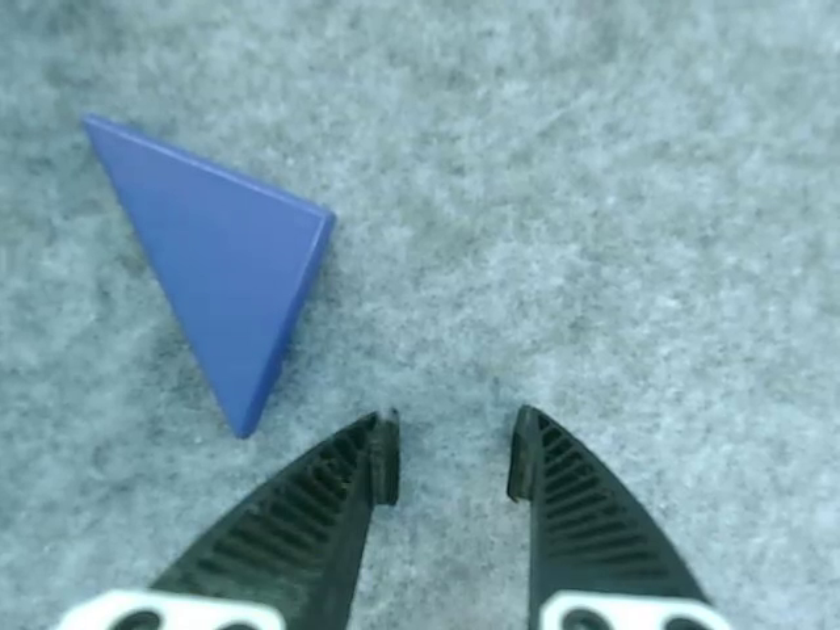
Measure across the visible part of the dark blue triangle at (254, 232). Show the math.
Physical size: about 3.0 cm
Edges: (158, 280), (312, 205)
Size in the image = sqrt((312 - 158)^2 + (280 - 205)^2) = 171 px
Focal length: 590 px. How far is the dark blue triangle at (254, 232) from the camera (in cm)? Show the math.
Depth = focal length * physical size / size in the image = 590 * 3.0 / 171 = 10.4 cm
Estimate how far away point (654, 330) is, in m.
0.117
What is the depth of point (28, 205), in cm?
11.4
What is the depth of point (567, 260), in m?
0.116
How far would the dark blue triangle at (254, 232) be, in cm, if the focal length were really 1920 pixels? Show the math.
Depth = focal length * physical size / size in the image = 1920 * 3.0 / 171 = 33.7 cm
